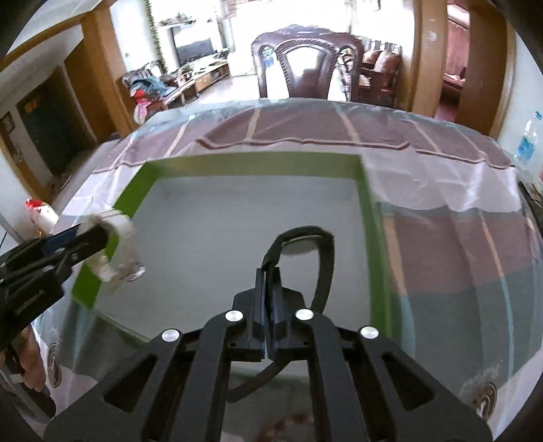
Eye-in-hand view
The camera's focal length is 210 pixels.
Prompt: What's the range from the camera to the striped cloth at <441, 245>? Give it in centimeters. Answer in JSON.
Response: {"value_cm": 20}

Prompt: I need the actual distance from the striped cloth at <441, 245> to the surface at <190, 134>, not the on-screen one. Give it in centimeters. Answer in JSON.
Response: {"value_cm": 52}

Prompt: Tell me how far into the scene the surface at <182, 251> sits, measured from the camera. Give it in centimeters. Answer in JSON.
Response: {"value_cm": 23}

Prompt: How much greater is the camera distance to the surface at <166, 95> than to the surface at <320, 329>? Give it in centimeters. Answer in JSON.
Response: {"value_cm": 218}

